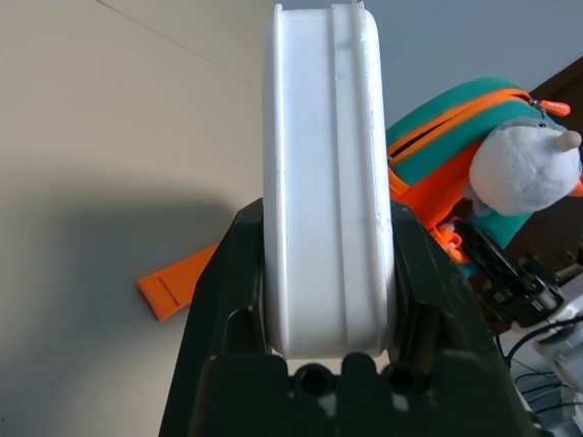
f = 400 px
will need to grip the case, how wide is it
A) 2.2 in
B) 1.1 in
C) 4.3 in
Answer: B
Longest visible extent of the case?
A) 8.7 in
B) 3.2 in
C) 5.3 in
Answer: B
